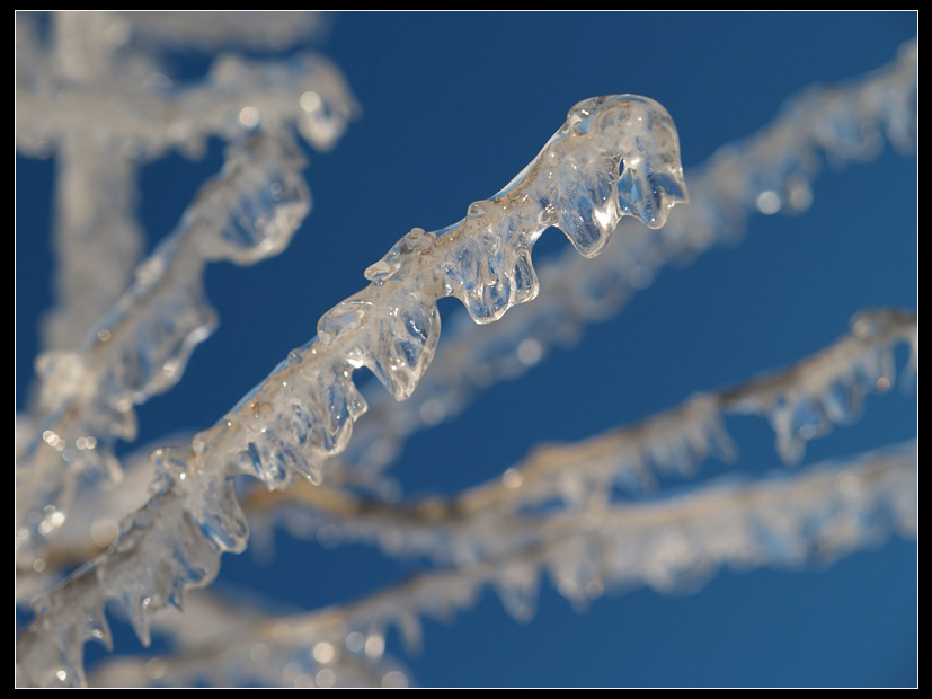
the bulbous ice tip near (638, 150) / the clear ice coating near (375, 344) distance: 0.054 m
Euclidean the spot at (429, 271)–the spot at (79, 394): 0.099 m
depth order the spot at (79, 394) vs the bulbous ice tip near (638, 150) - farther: The spot at (79, 394)
